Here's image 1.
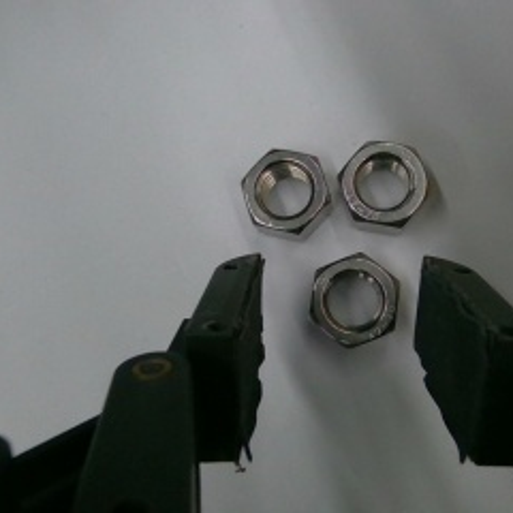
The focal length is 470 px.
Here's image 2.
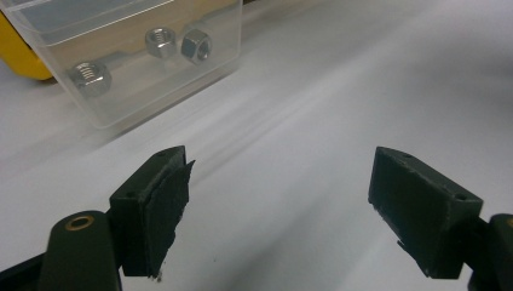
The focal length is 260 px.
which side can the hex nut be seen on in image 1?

right

